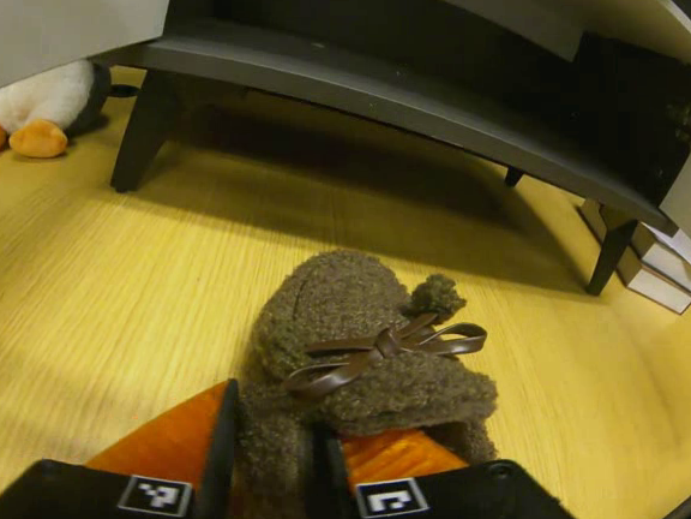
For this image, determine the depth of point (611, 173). 31.6 cm
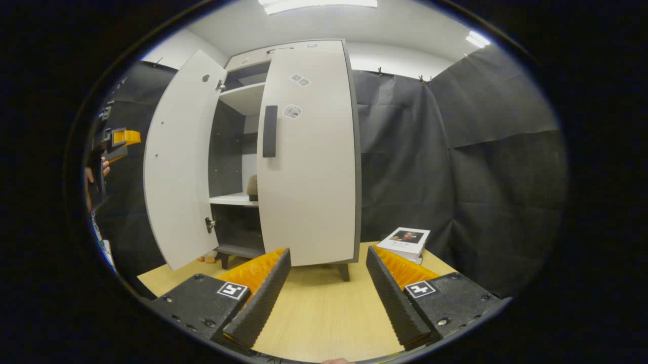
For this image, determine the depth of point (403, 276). 8.8 cm
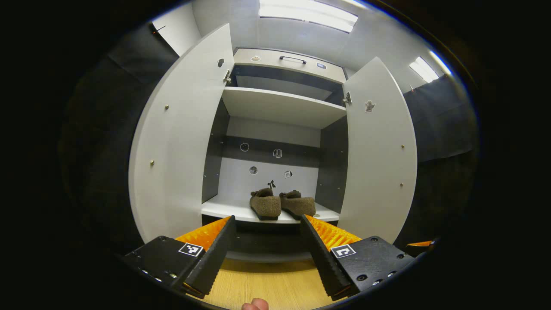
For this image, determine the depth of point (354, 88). 40.2 cm
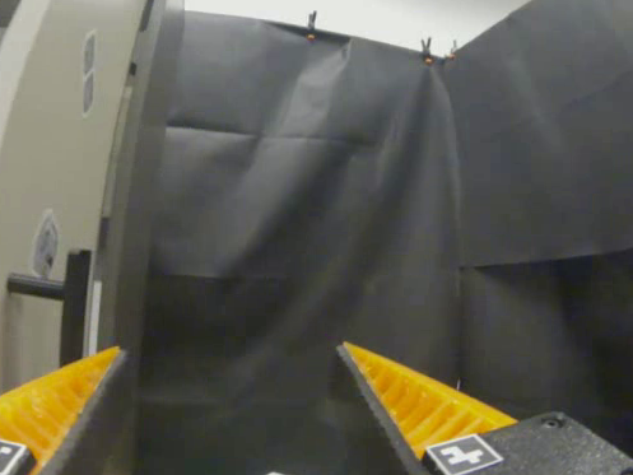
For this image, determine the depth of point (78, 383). 10.9 cm
